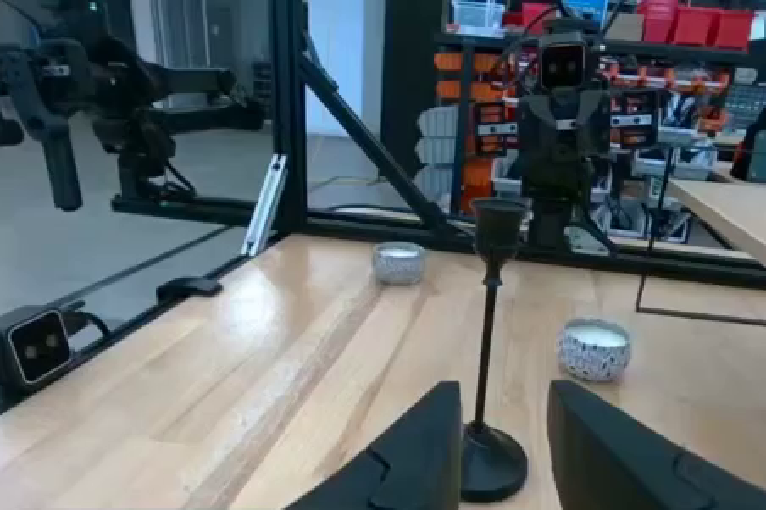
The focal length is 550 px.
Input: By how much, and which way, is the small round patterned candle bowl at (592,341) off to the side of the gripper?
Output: 4 in to the right
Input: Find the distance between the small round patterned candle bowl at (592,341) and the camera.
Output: ~18 in
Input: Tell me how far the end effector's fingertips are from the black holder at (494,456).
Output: ~10 in
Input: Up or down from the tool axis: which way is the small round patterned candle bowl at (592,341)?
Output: down
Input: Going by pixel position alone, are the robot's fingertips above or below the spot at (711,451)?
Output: above
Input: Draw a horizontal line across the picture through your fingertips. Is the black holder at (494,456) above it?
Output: no
